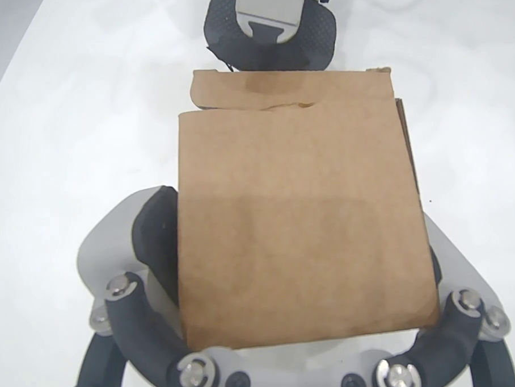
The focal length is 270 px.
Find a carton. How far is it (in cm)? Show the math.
Position in the image: (301, 219)
Edge pixels: (302, 72), (309, 341)
Span in the image = sqrt((309 - 302)**2 + (341 - 72)**2) = 269 px
Actual span ~ 9.5 cm
Distance = focal length * actual span / span in the image = 270 * 9.5 / 269 = 9.5 cm
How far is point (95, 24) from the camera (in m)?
0.21
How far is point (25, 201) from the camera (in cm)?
17.1
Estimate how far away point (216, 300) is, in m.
0.08
